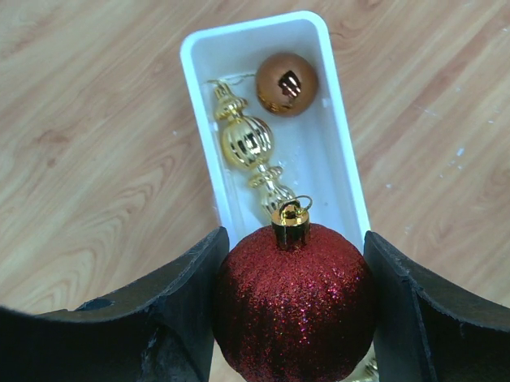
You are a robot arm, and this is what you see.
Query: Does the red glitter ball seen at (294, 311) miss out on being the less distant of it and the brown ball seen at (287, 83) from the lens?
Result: no
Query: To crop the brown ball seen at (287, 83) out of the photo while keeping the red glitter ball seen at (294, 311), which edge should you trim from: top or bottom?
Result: top
